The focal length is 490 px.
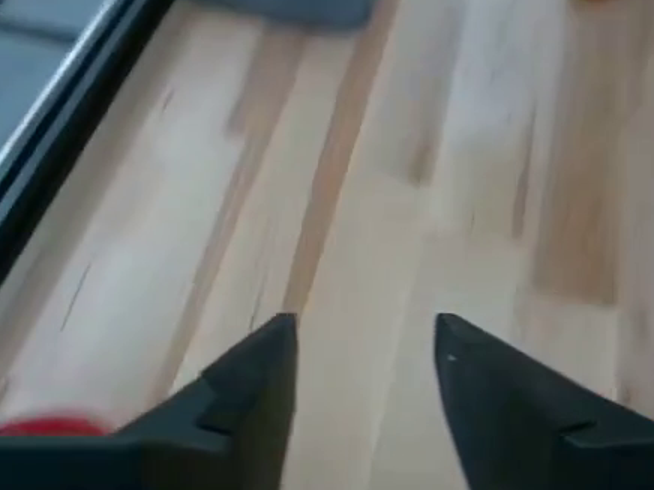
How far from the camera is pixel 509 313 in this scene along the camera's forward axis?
0.696ft

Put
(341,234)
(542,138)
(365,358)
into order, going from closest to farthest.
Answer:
(365,358), (341,234), (542,138)

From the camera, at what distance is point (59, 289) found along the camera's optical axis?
0.223m

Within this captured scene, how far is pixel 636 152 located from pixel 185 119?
240 mm

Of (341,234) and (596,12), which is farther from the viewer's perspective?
(596,12)

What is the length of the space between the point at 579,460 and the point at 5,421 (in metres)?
0.219

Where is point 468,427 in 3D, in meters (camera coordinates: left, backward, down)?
(-0.025, -0.086, 0.033)

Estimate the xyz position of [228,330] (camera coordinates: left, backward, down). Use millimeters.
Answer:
(43, -212, 37)

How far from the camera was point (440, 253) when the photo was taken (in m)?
0.227

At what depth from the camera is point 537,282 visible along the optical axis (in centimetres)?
21.9

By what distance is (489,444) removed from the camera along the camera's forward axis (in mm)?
78

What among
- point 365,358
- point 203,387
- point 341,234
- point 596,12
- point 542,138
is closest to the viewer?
point 203,387

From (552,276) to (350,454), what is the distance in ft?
0.393

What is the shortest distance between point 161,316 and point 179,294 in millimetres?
13

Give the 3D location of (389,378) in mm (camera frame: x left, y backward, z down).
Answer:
(-26, -201, 55)

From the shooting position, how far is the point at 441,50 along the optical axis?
28.8 cm

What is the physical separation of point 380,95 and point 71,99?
0.165 meters

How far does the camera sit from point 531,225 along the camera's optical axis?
23.2 cm

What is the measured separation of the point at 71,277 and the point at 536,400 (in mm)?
218

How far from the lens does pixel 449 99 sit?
270 mm

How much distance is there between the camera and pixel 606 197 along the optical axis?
9.40 inches

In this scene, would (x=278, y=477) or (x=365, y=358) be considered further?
(x=365, y=358)

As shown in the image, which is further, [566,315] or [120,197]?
[120,197]
